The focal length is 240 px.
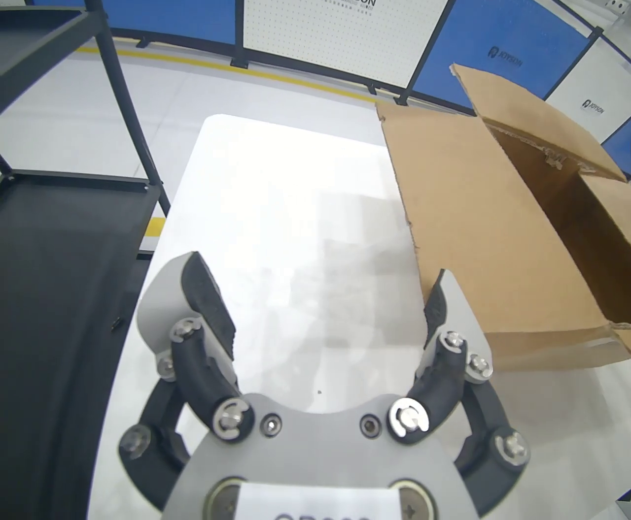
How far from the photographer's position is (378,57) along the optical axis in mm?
1967

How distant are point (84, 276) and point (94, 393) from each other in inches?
8.86

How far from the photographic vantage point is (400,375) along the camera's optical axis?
0.799 ft

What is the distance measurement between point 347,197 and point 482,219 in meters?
0.22

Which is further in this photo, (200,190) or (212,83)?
(212,83)

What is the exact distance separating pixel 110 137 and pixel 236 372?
60.47 inches

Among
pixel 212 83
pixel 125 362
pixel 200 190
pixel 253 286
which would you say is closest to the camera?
pixel 125 362

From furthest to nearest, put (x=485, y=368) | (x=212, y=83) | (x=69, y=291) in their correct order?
(x=212, y=83) → (x=69, y=291) → (x=485, y=368)

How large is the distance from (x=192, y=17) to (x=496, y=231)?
99.67 inches

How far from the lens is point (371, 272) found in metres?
0.30

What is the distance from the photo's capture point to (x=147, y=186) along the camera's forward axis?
1.846ft

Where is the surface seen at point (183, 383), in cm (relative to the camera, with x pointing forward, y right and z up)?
(6.8, -4.1, -3.7)

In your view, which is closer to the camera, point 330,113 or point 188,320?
point 188,320

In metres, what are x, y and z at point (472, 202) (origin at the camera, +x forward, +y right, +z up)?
(0.175, 0.114, 0.044)

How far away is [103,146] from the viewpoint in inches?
42.51

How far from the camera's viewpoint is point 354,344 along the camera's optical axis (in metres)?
0.25

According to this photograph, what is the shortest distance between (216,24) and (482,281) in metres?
2.52

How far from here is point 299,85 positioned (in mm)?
1947

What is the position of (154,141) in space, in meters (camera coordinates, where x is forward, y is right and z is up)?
(1.206, -0.891, 0.632)

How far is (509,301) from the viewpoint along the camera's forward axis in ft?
0.43

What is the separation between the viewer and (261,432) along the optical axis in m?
0.06

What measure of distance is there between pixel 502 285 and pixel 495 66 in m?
3.04

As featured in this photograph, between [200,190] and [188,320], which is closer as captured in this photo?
[188,320]
